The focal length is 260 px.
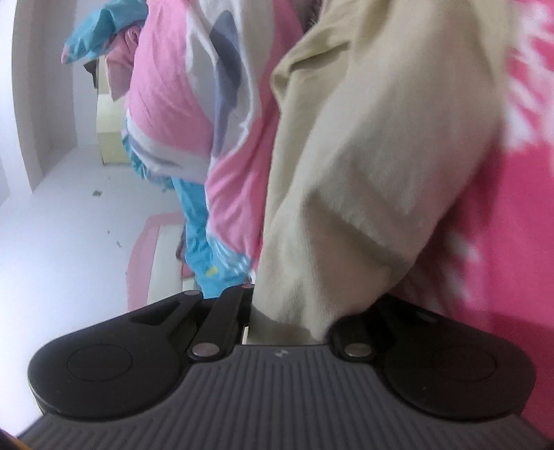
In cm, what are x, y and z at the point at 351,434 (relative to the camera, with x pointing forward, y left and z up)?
(3.3, -1.3, -3.9)

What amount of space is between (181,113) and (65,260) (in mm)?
1700

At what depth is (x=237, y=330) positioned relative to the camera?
69mm

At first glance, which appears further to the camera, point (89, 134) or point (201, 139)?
point (89, 134)

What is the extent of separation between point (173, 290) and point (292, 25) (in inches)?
53.53

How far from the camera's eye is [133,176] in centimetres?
217.2

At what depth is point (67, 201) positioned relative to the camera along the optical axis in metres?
1.716

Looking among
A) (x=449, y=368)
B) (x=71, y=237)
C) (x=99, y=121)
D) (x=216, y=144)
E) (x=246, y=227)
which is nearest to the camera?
(x=449, y=368)

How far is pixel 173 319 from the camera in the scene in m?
0.070

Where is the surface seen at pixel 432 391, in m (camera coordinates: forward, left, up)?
(0.039, -0.032, -0.037)

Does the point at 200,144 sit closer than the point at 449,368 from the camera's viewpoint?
No

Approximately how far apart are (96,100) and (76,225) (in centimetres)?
134.4

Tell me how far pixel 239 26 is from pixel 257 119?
15.1 centimetres

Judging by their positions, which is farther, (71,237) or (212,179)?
(71,237)

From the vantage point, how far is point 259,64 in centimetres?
32.1

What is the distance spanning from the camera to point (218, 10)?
258 millimetres

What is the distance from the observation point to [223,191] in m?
0.502

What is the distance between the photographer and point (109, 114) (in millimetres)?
1763

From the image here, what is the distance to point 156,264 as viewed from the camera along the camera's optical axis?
1421mm

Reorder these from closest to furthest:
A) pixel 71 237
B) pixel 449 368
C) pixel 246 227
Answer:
pixel 449 368
pixel 246 227
pixel 71 237

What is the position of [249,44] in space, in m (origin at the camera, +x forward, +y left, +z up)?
(0.294, 0.044, 0.233)

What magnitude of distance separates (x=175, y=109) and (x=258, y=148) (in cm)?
16.0

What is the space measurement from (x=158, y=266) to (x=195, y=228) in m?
0.778
